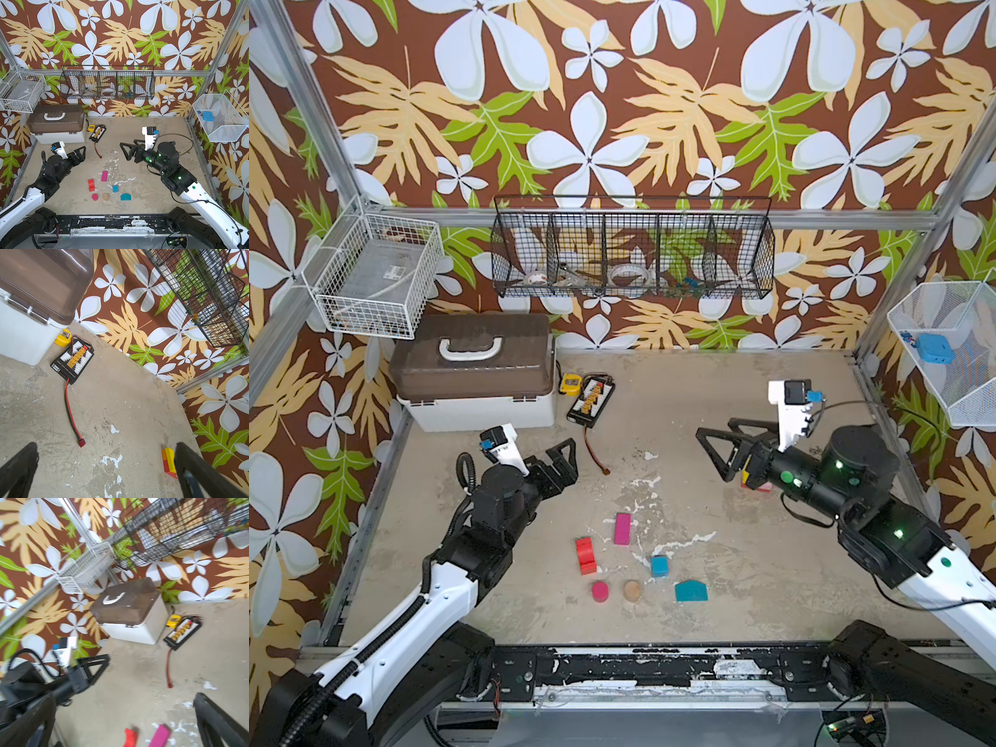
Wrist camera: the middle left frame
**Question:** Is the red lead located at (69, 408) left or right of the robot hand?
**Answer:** I'd say left.

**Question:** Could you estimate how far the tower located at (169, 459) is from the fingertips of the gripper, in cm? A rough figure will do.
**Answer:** Approximately 43 cm.

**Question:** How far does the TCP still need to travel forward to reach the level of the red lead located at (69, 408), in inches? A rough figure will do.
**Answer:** The red lead located at (69, 408): 7 in.

